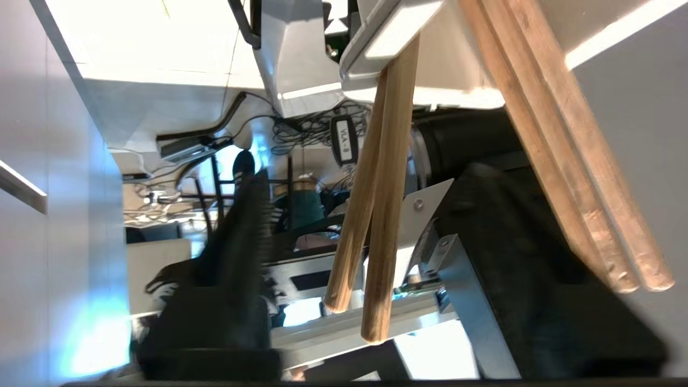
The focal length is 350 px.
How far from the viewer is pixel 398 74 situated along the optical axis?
0.096 m

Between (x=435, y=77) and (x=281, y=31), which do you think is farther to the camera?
(x=281, y=31)

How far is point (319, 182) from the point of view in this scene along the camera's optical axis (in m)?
2.038

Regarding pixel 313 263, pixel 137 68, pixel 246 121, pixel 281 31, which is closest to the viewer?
pixel 313 263

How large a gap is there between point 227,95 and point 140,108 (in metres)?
0.273

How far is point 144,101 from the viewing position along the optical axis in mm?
1059

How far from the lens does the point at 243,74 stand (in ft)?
3.291

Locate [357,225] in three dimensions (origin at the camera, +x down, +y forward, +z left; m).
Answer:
(0.009, 0.108, -0.004)

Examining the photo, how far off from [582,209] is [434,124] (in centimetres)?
33.3

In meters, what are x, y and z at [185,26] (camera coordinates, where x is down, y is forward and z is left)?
(-0.395, 0.802, 0.362)

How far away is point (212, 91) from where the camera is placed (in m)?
1.062

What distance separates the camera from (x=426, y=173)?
41.7 cm

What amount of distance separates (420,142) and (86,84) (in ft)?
3.200

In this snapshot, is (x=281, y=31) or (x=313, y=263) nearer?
(x=313, y=263)

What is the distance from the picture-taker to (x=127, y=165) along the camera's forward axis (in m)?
1.478

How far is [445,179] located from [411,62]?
333 millimetres

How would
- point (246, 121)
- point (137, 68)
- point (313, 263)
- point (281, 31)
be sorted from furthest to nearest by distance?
point (246, 121) → point (137, 68) → point (281, 31) → point (313, 263)

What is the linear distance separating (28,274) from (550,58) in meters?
0.677

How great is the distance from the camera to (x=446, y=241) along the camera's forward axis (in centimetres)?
36.0

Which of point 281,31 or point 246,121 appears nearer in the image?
point 281,31

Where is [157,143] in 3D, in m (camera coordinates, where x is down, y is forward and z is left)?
(-0.205, 1.314, 0.699)

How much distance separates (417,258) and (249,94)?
35.13 inches

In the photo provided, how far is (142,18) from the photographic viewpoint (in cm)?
76.6
